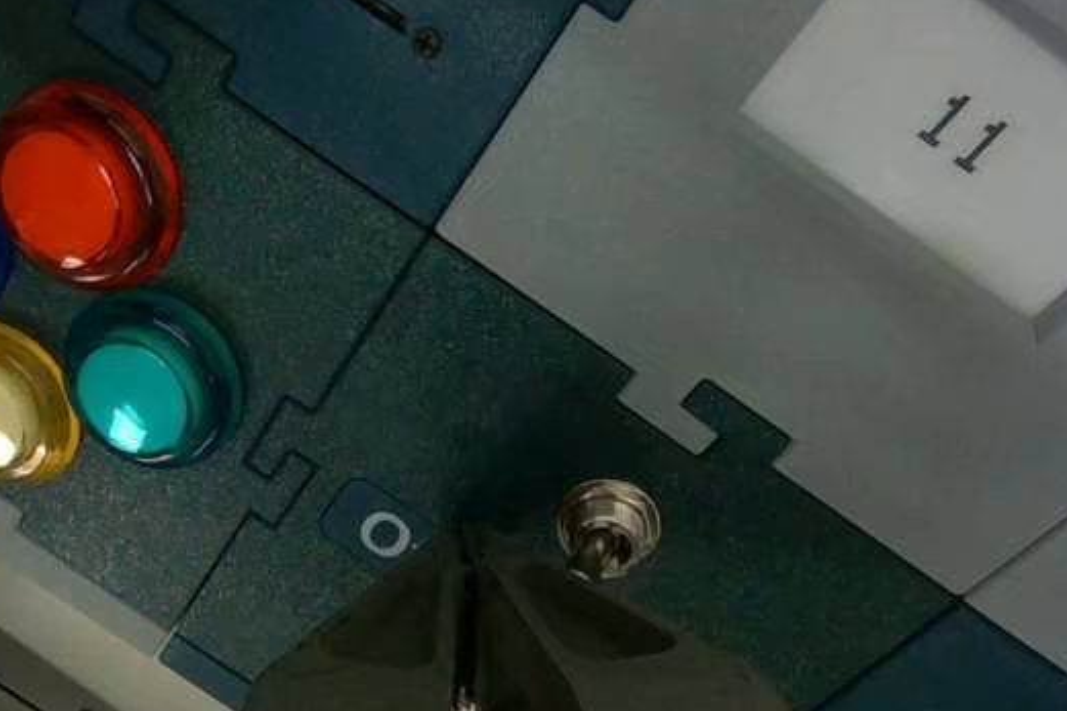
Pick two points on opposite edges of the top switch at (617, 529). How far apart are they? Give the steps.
True span ≈ 1.7 cm
Opposite edges: (556, 529), (660, 529)
Span in the image = 660 - 556 = 104 px
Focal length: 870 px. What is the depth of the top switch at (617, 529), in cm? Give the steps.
Depth = focal length * true span / span in the image = 870 * 1.7 / 104 = 14.2 cm
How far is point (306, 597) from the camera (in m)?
0.163
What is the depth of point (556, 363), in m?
0.134
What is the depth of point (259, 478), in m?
0.154
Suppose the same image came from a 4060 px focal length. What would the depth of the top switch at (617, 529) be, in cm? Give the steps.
Depth = focal length * true span / span in the image = 4060 * 1.7 / 104 = 66.4 cm
